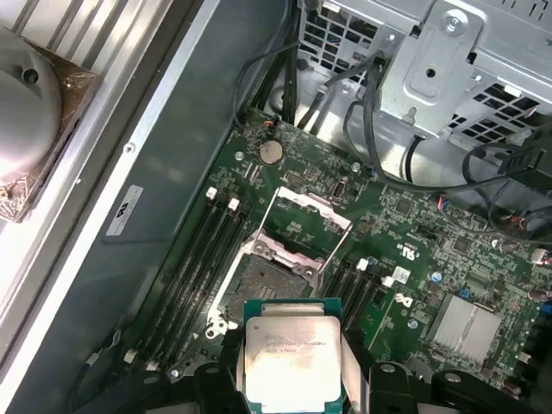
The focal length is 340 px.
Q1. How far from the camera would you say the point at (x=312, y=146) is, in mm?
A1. About 297 millimeters.

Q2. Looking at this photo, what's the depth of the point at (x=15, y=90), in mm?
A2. About 268 millimeters.

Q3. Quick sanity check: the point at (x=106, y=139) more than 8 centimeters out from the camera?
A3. Yep.

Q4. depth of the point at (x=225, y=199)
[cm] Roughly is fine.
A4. About 28 centimeters.

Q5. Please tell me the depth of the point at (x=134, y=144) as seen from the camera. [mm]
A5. About 148 millimeters.

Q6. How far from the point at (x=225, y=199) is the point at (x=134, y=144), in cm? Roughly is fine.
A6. About 13 centimeters.

